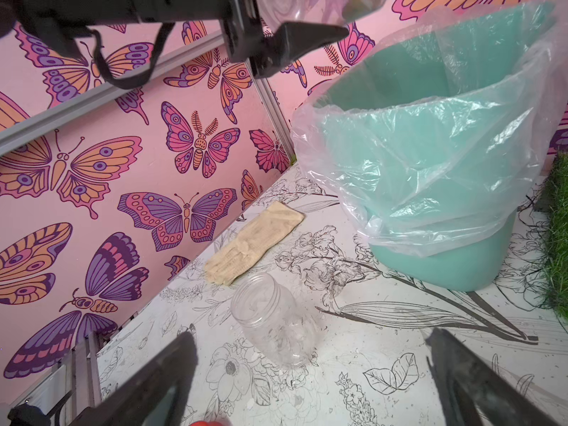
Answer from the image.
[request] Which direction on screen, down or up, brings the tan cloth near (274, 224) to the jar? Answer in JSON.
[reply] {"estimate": "down"}
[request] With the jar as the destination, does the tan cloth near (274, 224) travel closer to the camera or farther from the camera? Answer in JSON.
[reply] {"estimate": "closer"}
